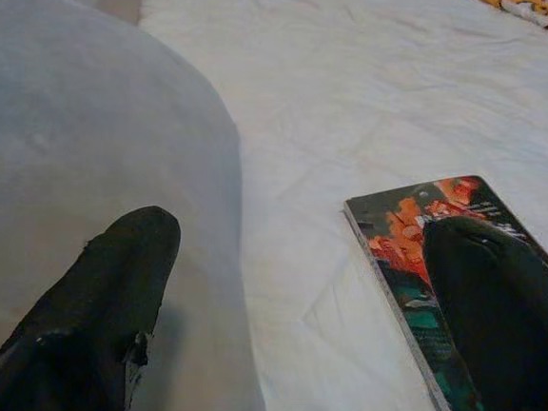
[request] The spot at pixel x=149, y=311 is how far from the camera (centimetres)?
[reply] 8.2 cm
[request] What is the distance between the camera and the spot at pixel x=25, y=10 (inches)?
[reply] 10.4 in
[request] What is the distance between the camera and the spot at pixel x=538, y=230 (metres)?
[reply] 0.370 m
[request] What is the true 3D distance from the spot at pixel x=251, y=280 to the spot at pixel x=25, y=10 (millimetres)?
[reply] 256 mm
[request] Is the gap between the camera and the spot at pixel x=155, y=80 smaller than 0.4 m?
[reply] yep
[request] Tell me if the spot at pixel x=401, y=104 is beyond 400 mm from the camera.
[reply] yep
